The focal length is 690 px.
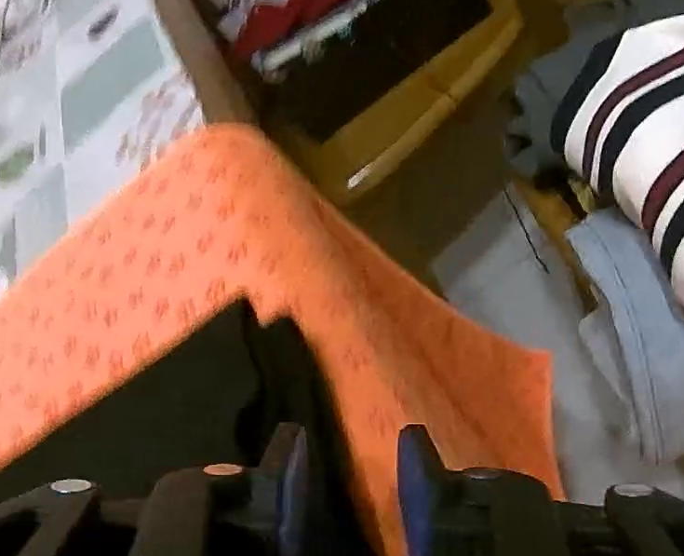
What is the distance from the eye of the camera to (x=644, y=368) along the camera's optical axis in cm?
41.2

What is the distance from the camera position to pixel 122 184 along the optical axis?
1.248 ft

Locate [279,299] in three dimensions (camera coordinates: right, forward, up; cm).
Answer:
(-2.5, 27.5, -0.8)

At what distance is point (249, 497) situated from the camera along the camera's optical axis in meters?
0.093

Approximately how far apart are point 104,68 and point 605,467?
0.817 meters

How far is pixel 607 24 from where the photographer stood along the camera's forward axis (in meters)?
0.607

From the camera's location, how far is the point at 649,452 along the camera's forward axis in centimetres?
43.8

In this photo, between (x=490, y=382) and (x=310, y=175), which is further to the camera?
(x=310, y=175)

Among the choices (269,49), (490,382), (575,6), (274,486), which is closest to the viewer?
(274,486)

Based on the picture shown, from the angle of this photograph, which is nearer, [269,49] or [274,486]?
[274,486]

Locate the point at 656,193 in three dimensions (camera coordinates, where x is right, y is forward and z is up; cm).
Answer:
(18.5, 37.6, 5.0)

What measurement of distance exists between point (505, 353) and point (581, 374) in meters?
0.491

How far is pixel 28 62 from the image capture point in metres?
0.597

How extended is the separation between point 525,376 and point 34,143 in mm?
437

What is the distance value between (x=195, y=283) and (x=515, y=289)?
0.886 metres

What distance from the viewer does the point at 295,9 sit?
2.708 feet

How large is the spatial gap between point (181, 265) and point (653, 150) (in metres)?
0.280

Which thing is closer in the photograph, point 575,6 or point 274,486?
point 274,486

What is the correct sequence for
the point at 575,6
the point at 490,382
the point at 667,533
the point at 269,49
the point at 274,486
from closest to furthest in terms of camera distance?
the point at 667,533 → the point at 274,486 → the point at 490,382 → the point at 575,6 → the point at 269,49

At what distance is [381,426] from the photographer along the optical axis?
0.763ft

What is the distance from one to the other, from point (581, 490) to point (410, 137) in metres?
0.552

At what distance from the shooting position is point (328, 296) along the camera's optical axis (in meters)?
0.277

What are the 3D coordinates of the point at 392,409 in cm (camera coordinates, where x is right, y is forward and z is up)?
(1.8, 24.1, -4.6)
